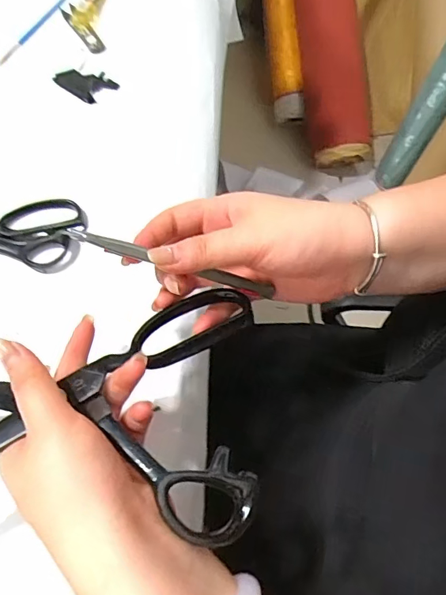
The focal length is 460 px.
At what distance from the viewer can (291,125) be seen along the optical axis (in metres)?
1.439

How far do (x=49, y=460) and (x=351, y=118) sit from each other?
1427 mm

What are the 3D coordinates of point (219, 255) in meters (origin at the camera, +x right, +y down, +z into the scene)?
(-0.002, -0.025, 0.279)

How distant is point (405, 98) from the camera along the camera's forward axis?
139.9 cm

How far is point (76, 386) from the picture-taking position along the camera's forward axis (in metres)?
0.274

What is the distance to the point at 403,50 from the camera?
1.344m

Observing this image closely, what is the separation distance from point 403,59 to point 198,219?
1338mm

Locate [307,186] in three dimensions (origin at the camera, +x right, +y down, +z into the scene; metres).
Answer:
(0.241, -0.315, 1.302)

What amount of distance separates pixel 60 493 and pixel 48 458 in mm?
19

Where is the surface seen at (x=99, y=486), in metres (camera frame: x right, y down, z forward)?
(-0.058, 0.089, 0.216)

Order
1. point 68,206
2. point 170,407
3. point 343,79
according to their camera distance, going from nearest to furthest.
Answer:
point 170,407 < point 68,206 < point 343,79

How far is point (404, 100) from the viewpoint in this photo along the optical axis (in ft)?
4.603

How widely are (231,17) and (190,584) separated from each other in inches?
27.06

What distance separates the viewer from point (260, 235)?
28.4 cm

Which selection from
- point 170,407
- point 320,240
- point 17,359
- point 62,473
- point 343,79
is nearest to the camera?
point 62,473

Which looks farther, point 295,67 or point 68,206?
point 295,67

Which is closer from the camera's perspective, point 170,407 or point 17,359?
point 17,359

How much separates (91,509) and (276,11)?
144.2cm

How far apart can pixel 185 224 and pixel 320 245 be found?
0.300ft

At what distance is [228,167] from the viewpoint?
1.315 meters

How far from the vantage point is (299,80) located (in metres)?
1.356

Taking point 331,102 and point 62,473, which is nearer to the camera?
point 62,473

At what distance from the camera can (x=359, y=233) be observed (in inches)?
11.47
